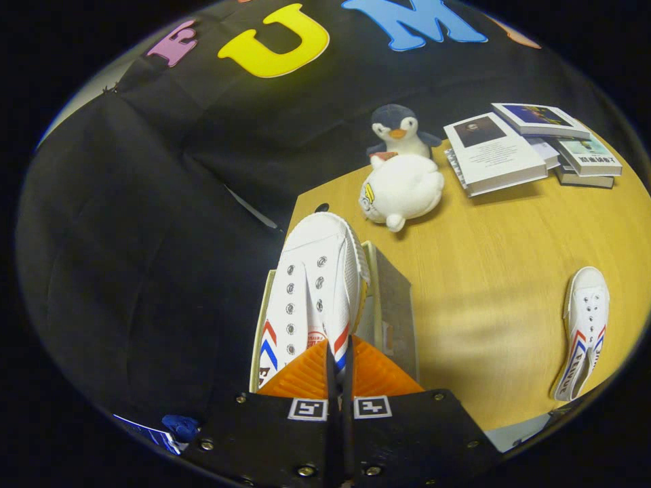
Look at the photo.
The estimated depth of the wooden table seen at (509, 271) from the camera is 0.270m.
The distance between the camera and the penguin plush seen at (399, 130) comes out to 0.394m.
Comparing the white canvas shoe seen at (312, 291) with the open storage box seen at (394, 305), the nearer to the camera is the white canvas shoe.
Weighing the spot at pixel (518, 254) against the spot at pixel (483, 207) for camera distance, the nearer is the spot at pixel (518, 254).
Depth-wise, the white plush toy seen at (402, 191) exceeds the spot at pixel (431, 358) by 0.109m.
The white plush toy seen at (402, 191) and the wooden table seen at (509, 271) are 0.258m apart.
